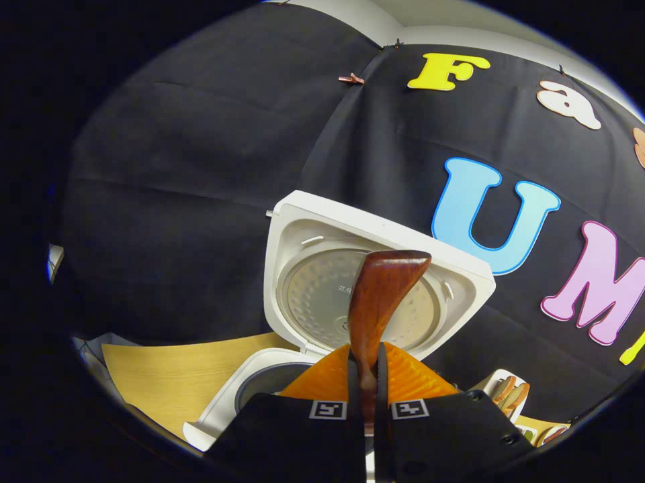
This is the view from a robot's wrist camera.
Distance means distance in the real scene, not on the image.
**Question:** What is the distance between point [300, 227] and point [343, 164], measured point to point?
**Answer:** The distance from point [300, 227] to point [343, 164] is 536 mm.

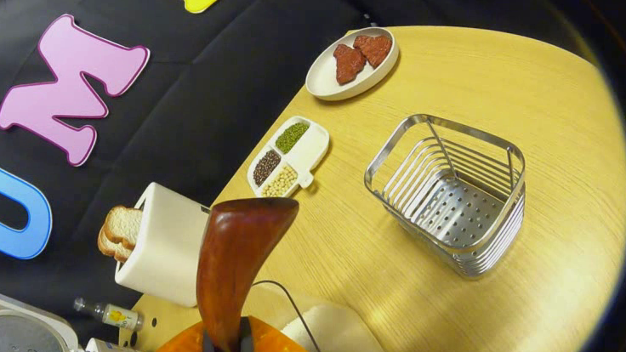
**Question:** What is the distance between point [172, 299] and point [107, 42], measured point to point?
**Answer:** The distance from point [172, 299] to point [107, 42] is 650 mm.

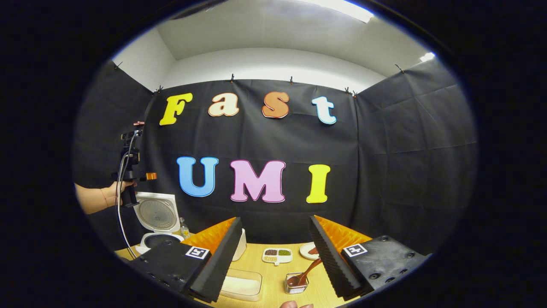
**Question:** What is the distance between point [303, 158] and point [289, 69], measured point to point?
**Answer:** The distance from point [303, 158] to point [289, 69] is 1115 mm.

